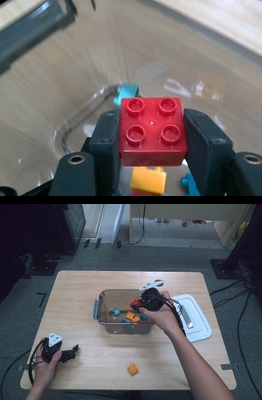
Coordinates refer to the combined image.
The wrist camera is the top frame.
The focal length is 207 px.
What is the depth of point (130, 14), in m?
0.180
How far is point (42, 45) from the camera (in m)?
0.190
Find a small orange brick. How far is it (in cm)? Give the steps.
Location: (148, 181)
Opposite edges: (131, 175), (165, 182)
Span in the image = sqrt((165 - 131)^2 + (182 - 175)^2) = 35 px
Real span ≈ 3.2 cm
Depth = focal length * real span / span in the image = 207 * 3.2 / 35 = 18.9 cm
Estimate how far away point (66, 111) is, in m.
0.268
